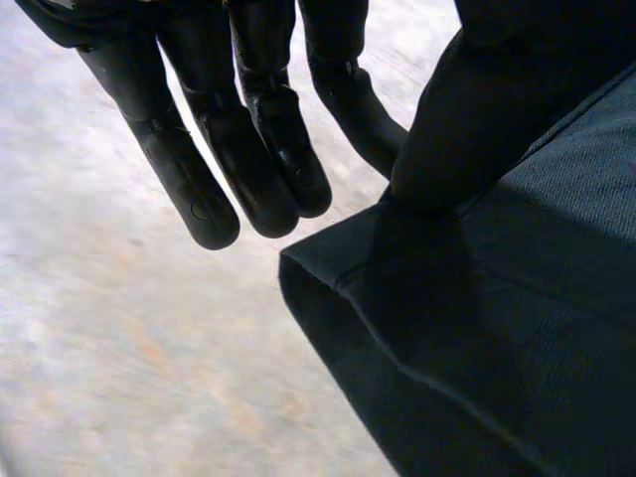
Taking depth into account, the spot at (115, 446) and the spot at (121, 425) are 25 millimeters apart.
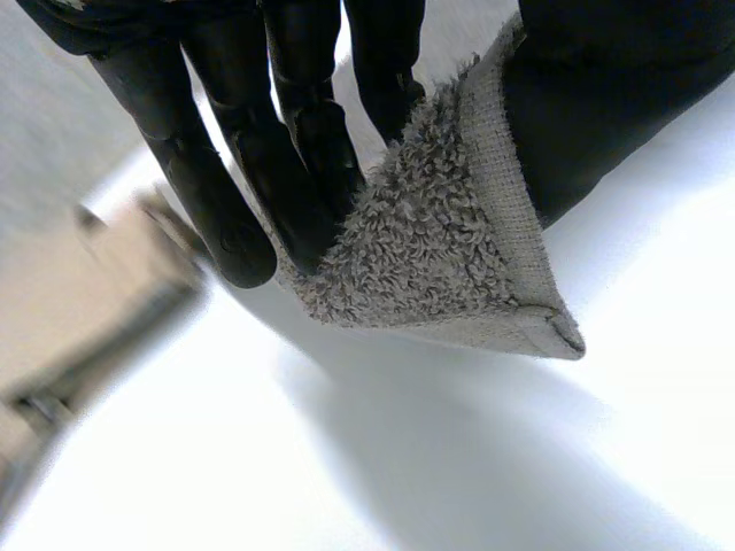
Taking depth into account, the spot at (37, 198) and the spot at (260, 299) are 531 millimeters apart.
